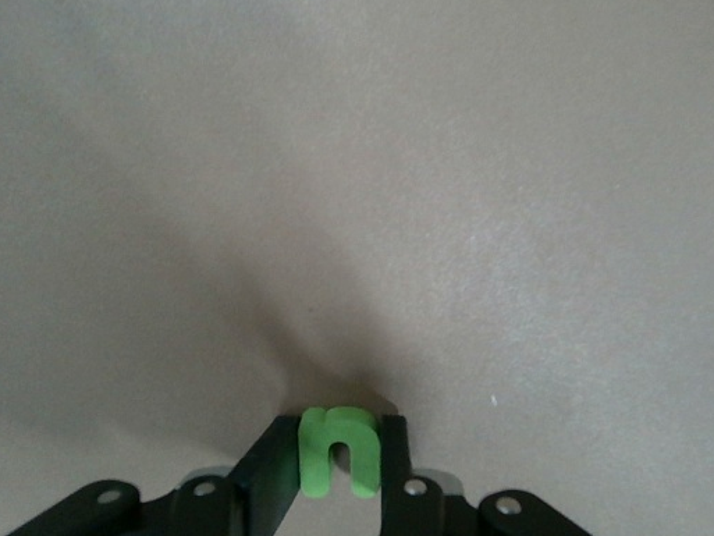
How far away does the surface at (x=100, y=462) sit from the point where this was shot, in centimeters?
14.7 cm.
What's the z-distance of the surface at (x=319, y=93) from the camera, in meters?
0.133 m.
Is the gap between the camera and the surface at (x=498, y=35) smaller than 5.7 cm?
No.
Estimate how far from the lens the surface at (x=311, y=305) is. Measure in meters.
0.143 m.
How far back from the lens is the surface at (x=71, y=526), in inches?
4.0 in.
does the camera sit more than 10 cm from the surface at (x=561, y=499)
Yes.
